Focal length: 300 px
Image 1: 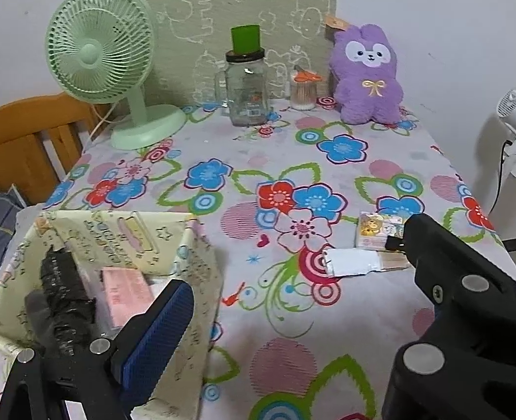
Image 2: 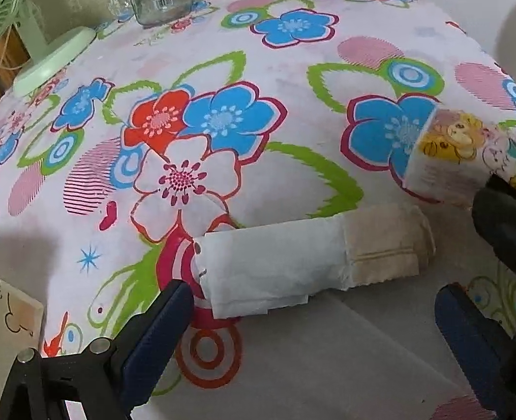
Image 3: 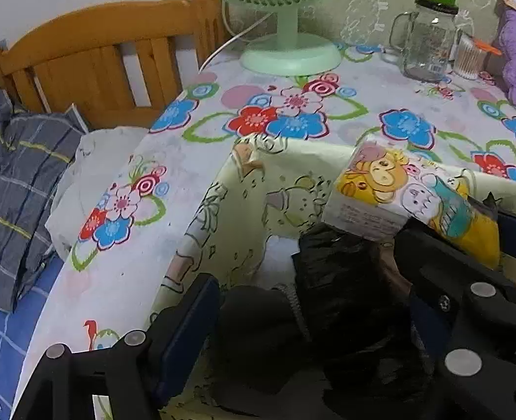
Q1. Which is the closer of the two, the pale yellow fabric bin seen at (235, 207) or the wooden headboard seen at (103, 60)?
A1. pale yellow fabric bin

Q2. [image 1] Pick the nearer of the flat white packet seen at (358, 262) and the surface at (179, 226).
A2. surface at (179, 226)

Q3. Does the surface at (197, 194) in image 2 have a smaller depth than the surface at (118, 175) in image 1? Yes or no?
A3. yes

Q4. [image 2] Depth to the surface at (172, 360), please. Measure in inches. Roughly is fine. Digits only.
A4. 4

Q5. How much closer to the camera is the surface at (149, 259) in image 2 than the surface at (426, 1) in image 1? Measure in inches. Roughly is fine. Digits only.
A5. 13

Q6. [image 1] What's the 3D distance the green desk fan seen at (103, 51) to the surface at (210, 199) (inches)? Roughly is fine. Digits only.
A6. 12

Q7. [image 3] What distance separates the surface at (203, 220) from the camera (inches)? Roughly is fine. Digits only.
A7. 5

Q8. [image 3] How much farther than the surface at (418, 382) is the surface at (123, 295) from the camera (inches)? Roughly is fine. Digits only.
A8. 5

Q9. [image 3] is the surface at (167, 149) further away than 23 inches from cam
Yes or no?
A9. no

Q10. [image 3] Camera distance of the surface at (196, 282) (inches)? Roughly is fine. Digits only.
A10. 4

